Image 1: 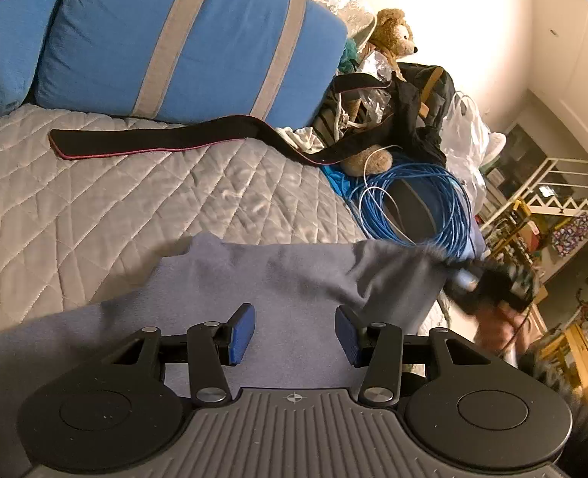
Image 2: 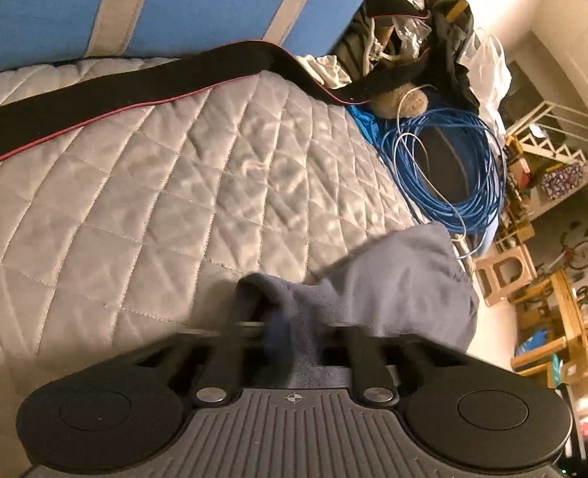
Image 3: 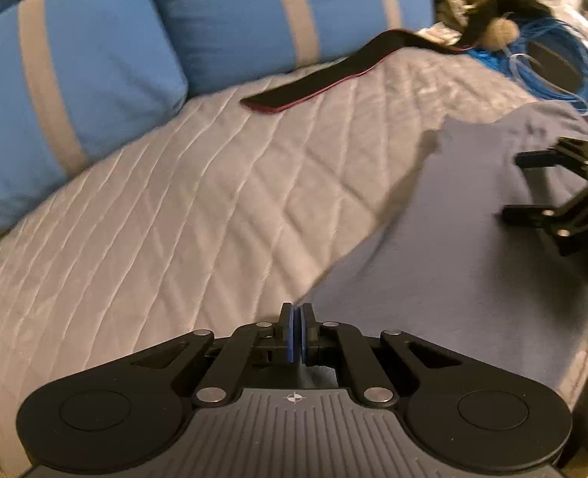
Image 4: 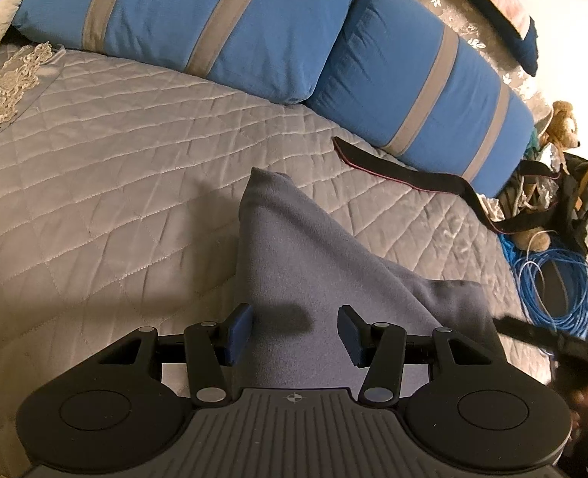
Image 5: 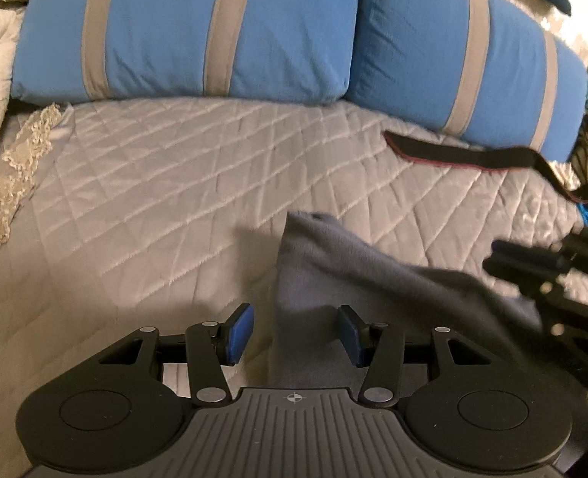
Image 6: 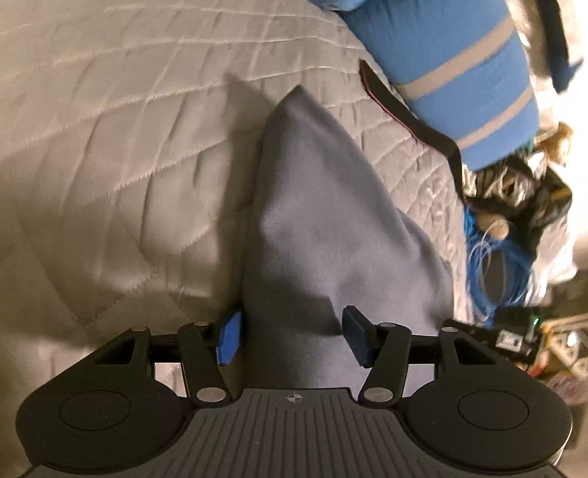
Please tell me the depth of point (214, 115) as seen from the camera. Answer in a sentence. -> Point (214, 115) sits about 16.5 cm away.
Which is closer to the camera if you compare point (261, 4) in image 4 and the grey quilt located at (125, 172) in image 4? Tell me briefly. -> The grey quilt located at (125, 172) in image 4, I think.
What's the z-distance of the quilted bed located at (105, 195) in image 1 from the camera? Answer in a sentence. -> It's about 26.6 cm away.
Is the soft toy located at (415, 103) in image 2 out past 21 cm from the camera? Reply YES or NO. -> YES.
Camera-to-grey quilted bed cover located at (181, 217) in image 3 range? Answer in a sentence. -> I'd estimate 23.9 cm.
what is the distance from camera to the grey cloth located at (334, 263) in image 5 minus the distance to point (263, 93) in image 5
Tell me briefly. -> Something like -21.9 cm.
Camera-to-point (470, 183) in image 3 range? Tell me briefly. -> 21.1 cm from the camera.
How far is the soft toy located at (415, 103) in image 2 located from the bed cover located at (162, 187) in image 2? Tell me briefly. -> About 49.2 cm apart.
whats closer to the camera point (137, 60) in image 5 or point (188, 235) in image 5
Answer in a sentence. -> Point (188, 235) in image 5 is closer.
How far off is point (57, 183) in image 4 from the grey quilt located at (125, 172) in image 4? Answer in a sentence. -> My estimate is 7.3 cm.
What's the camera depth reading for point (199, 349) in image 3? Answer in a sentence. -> It's about 7.9 cm away.
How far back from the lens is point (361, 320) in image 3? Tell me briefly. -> Around 16.1 cm.
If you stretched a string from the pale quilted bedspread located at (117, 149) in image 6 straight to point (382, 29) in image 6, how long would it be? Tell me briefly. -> Straight line: 44.9 cm.
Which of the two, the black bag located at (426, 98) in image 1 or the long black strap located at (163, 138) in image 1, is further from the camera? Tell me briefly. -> the black bag
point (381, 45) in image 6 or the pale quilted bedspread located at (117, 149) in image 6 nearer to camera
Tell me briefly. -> the pale quilted bedspread located at (117, 149) in image 6
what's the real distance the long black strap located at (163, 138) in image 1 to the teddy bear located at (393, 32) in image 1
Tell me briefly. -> 87.5 cm
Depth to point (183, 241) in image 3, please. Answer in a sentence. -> It's about 22.5 cm away.
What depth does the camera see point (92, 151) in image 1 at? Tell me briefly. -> 27.6 cm.
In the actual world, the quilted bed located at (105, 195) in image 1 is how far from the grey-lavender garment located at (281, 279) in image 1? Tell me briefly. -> About 22.3 cm apart.
